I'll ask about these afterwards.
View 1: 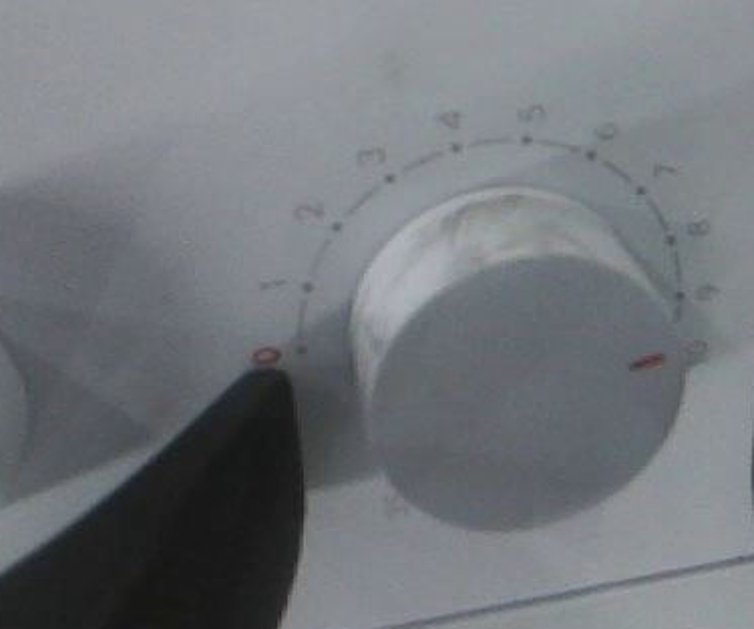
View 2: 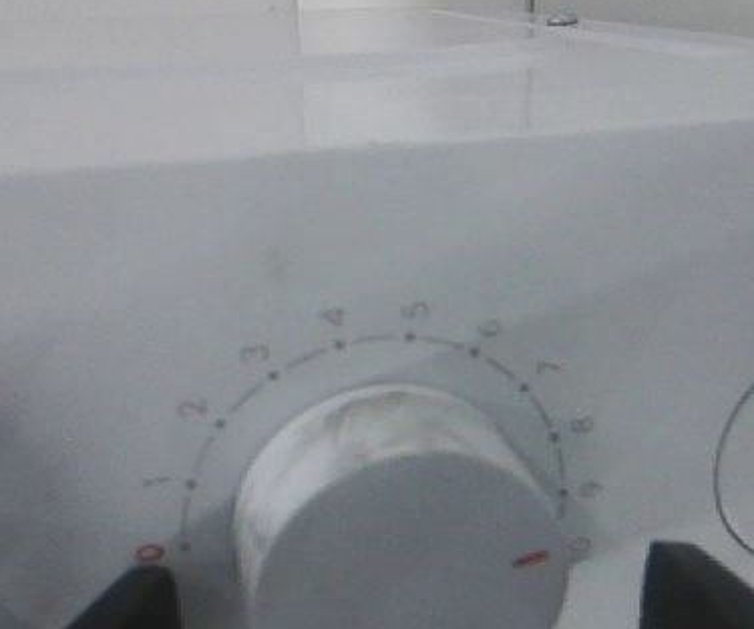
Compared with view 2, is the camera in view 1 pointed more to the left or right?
Left

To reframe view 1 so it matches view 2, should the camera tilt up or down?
Up

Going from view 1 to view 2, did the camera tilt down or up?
Up

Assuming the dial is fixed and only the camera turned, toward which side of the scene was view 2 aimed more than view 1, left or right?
Right

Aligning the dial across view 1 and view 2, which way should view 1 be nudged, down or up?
Down

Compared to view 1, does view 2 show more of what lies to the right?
Yes

